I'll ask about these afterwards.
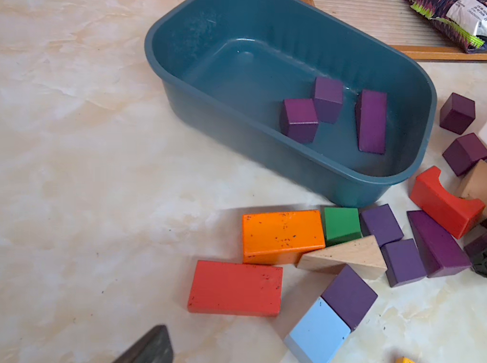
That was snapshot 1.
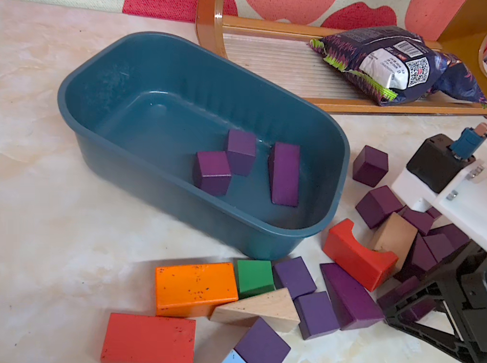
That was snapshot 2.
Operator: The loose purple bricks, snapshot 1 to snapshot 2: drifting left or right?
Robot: left
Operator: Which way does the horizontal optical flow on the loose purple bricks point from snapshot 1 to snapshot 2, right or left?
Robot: left
